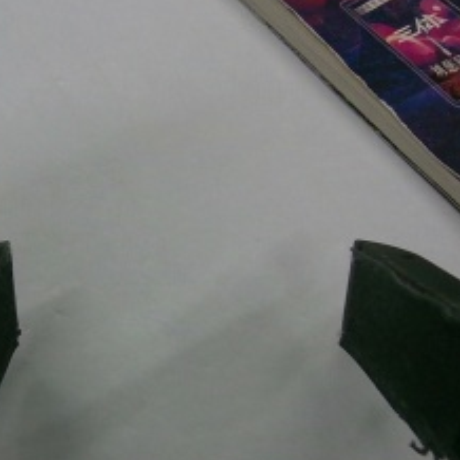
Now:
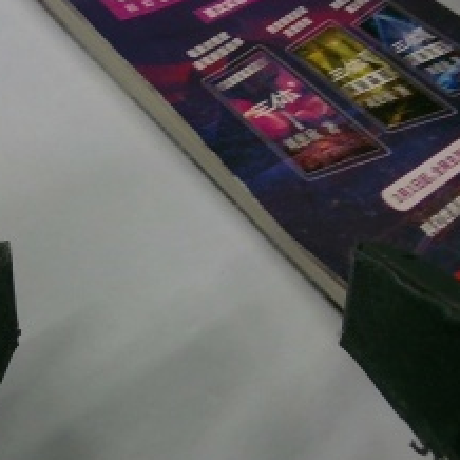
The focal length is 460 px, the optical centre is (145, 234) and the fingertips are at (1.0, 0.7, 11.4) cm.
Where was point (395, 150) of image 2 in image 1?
out of view
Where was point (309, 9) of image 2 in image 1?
out of view
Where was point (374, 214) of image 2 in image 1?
out of view
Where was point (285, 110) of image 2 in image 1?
[431, 36]
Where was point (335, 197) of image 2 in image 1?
out of view
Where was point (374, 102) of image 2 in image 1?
out of view
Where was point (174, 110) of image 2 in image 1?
[316, 35]
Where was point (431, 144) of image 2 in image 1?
out of view
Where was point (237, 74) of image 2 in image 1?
out of view
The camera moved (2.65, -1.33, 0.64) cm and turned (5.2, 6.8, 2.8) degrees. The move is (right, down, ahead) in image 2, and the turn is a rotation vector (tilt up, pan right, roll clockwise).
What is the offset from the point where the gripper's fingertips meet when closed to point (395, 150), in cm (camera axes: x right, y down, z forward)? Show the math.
Match in image 1: out of view, so can't triangulate
Depth by eye ≈ 17.2 cm
Right of the camera = (x − centre x) × depth / focal length = (395 − 145) × 17.2 / 460 = 9.3 cm
Down from the camera = (y − centre y) × depth / focal length = (150 − 234) × 17.2 / 460 = -3.1 cm
From the fingertips = (right, down, depth) − fingertips = (9.3, -3.1, 17.2) − (1.0, 0.7, 11.4) = (8.3, -3.8, 5.8) cm
If I closed now, would that point be between the fingertips? no
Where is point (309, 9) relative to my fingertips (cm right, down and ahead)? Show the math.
Match in image 1: out of view, so can't triangulate
Depth by eye ≈ 22.5 cm
Right of the camera = (x − centre x) × depth / focal length = (309 − 145) × 22.5 / 460 = 8.0 cm
Down from the camera = (y − centre y) × depth / focal length = (9 − 234) × 22.5 / 460 = -11.0 cm
From the fingertips = (right, down, depth) − fingertips = (8.0, -11.0, 22.5) − (1.0, 0.7, 11.4) = (7.0, -11.7, 11.1) cm
If I closed now, would that point be between the fingertips? no
